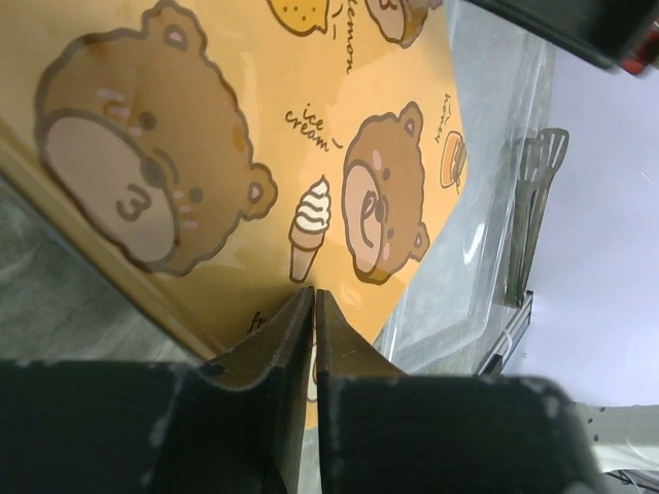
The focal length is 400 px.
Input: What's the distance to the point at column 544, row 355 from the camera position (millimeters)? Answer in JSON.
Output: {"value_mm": 806}
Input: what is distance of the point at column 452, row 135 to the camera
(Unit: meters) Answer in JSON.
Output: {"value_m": 0.221}
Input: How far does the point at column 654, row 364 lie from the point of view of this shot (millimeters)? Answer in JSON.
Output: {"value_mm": 683}
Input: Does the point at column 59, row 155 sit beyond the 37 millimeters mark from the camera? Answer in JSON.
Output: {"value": true}
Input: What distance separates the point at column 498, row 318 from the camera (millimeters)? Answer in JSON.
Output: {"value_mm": 612}
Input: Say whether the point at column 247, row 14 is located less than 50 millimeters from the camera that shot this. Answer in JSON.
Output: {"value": false}
